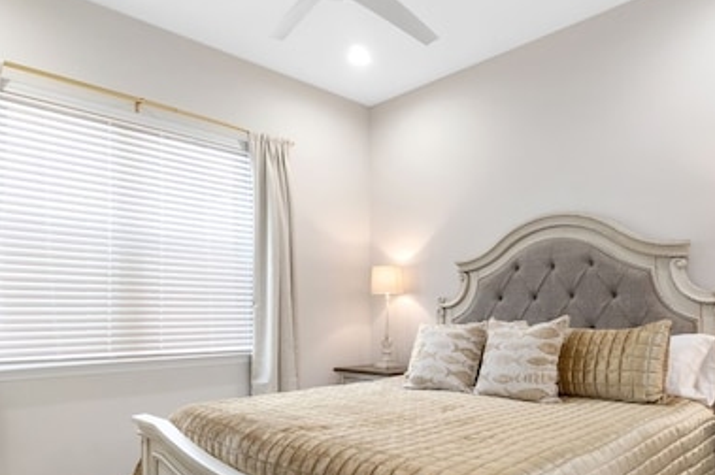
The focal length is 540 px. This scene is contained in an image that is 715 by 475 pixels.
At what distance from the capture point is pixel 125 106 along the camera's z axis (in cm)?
368

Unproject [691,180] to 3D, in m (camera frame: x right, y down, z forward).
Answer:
(1.81, -0.32, 2.74)

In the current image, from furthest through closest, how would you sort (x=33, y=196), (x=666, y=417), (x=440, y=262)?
(x=440, y=262) → (x=33, y=196) → (x=666, y=417)

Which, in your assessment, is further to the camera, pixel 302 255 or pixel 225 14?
pixel 302 255

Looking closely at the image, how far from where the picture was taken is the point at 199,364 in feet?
12.4

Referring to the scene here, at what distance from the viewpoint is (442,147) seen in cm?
422

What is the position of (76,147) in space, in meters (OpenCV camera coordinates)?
(-1.55, -0.48, 3.50)

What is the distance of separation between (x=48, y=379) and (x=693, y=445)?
332 centimetres

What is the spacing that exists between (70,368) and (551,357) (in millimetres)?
2664

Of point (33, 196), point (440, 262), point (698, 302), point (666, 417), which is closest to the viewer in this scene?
point (666, 417)

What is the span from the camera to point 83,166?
11.5 feet

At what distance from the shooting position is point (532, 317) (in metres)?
3.24

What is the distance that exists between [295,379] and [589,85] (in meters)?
2.79

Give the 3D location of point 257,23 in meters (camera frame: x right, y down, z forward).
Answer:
(-0.57, -1.30, 3.69)

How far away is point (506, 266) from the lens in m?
3.49

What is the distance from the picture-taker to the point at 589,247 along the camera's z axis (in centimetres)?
305

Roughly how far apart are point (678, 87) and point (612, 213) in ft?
2.50

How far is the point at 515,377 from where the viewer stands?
2.51 meters

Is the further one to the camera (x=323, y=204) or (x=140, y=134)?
(x=323, y=204)

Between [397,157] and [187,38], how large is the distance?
1.67 meters

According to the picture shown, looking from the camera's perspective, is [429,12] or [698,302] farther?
[429,12]

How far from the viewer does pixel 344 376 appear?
4115 millimetres

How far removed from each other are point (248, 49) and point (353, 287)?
74.7 inches
